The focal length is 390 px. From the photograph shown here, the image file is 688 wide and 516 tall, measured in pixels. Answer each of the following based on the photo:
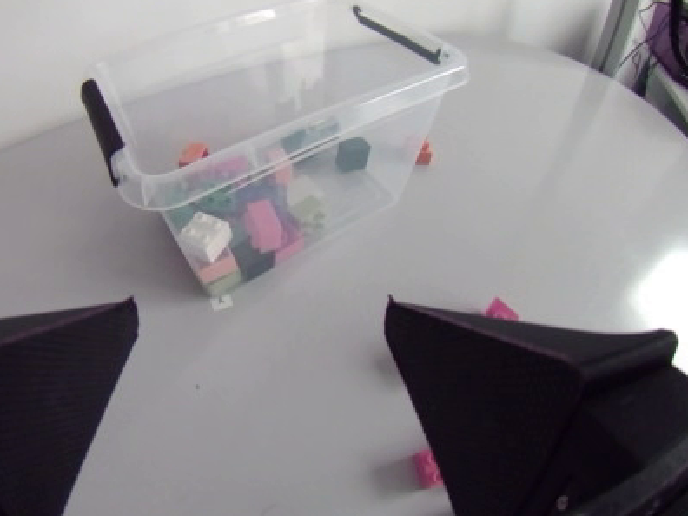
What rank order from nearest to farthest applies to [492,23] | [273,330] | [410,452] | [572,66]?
[410,452] → [273,330] → [572,66] → [492,23]

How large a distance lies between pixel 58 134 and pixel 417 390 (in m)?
0.605

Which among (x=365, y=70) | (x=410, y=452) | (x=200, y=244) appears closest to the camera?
(x=200, y=244)

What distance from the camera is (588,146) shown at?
1.771ft

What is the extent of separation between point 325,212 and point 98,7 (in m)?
0.421

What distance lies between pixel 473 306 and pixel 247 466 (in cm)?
24.3

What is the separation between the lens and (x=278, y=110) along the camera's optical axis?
41.5 cm

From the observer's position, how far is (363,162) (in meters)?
0.309

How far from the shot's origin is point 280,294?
353mm

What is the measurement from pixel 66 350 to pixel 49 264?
369 mm

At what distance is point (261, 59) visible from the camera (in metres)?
0.354

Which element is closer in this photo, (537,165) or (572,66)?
(537,165)

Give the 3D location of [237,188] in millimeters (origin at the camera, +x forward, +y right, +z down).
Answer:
(235, -66, -43)

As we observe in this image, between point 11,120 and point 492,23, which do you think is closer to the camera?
point 11,120

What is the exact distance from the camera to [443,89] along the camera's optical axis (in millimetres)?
276

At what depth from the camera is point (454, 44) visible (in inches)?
27.13

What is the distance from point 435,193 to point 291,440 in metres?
0.303

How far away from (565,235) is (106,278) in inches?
20.22

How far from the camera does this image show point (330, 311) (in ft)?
1.146

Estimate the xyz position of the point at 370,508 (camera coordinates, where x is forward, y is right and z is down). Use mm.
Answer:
(258, 31, 191)

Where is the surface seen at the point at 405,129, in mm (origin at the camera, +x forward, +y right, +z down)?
(311, 54, -104)

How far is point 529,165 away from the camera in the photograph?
0.490m

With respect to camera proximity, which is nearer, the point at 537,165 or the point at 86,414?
the point at 86,414
